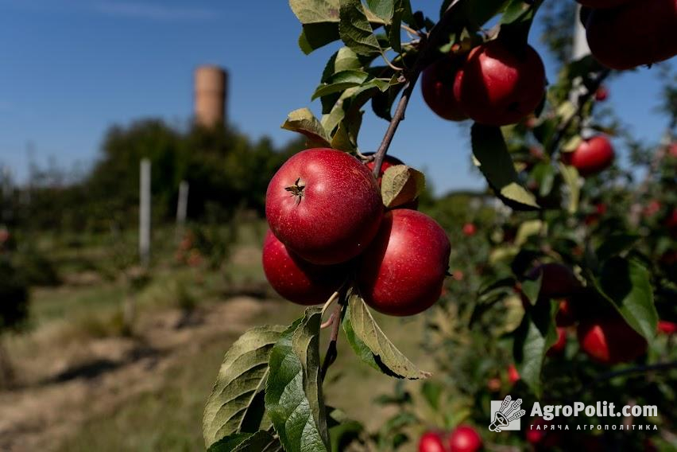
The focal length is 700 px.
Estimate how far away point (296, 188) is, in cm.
44.4
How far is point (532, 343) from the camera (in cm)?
62.3
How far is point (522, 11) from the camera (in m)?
0.525
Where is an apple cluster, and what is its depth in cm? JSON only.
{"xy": [349, 237], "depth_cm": 43.2}
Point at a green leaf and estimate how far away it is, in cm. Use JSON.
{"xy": [535, 343], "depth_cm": 62.1}
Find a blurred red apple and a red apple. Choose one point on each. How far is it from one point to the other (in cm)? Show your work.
Blurred red apple: at (500, 83), depth: about 52.2 cm
Red apple: at (324, 205), depth: about 43.8 cm
Offset across the image: about 16.1 cm
Depth offset = 52.2 - 43.8 = 8.4 cm
Distance = sqrt(offset across the image^2 + depth offset^2) = sqrt(16.1^2 + 8.4^2) = 18.2 cm
